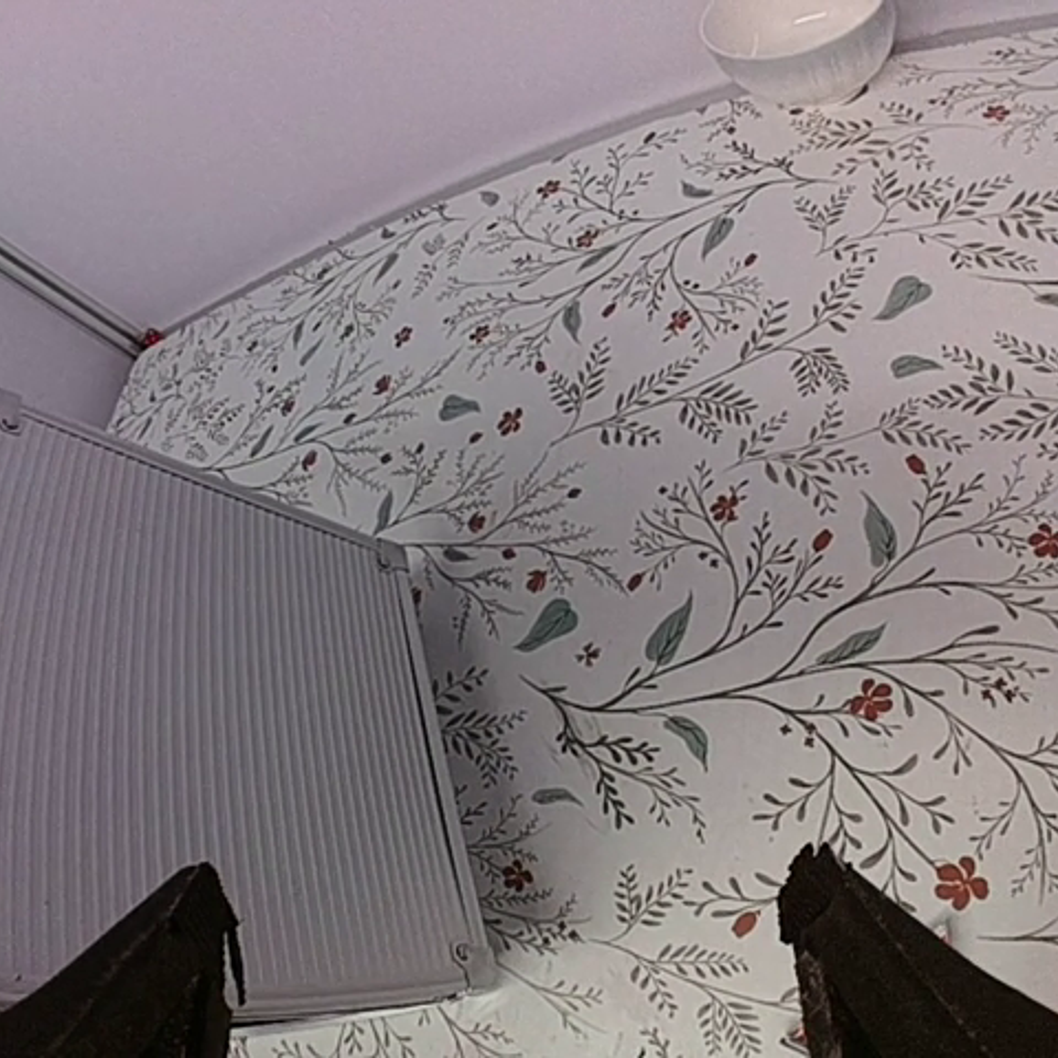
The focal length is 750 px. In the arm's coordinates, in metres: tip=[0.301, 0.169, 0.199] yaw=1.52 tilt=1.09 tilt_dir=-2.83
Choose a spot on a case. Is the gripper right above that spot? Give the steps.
Case: pixel (166, 730)
Spot straight below the gripper: (809, 894)
Error right in the image ≈ -0.155 m
Error up in the image ≈ 0.055 m
Image right, in the arm's axes = (cos(yaw), sin(yaw)) = (cos(1.52), sin(1.52)) = (0.051, 0.999)
Image up, in the arm's axes = (-sin(yaw), cos(yaw)) = (-0.999, 0.051)
Move = error right × image right + error up × image up = -0.155 × (0.051, 0.999) + 0.055 × (-0.999, 0.051) = (-0.063, -0.152) m
Goal = tip + move = (0.301, 0.169) + (-0.063, -0.152) = (0.238, 0.017) m
Length of the move = √((-0.063)² + (-0.152)²) = 0.165 m
Lined up (within 0.02 m)? 0.165 ≥ 0.02, so no
